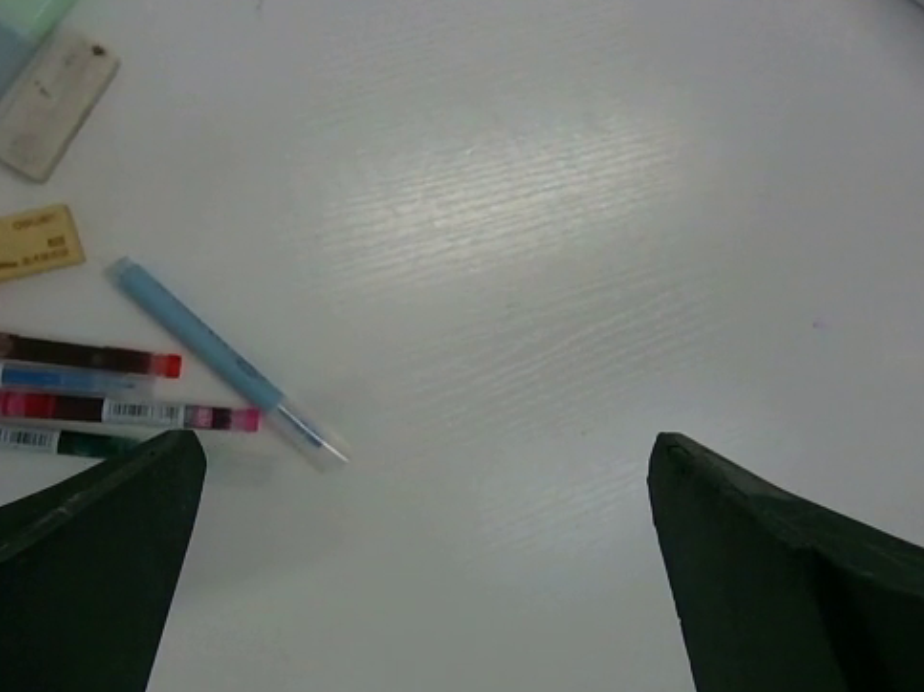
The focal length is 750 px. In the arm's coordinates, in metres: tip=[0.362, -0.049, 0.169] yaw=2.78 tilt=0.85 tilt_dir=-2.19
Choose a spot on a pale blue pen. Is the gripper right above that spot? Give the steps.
Pale blue pen: at (307, 434)
Spot straight below the gripper: (327, 375)
Gap right in the image ≈ -0.009 m
Gap up in the image ≈ -0.024 m
Image right, in the arm's axes = (cos(yaw), sin(yaw)) = (cos(2.78), sin(2.78)) = (-0.935, 0.354)
Image up, in the arm's axes = (-sin(yaw), cos(yaw)) = (-0.354, -0.935)
Move = gap right × image right + gap up × image up = -0.009 × (-0.935, 0.354) + (-0.024) × (-0.354, -0.935) = (0.017, 0.019) m
Goal = tip + move = (0.362, -0.049) + (0.017, 0.019) = (0.379, -0.030) m
Length of the move = √(0.017² + 0.019²) = 0.025 m
Lined up (within 0.02 m)? 0.025 ≥ 0.02, so no
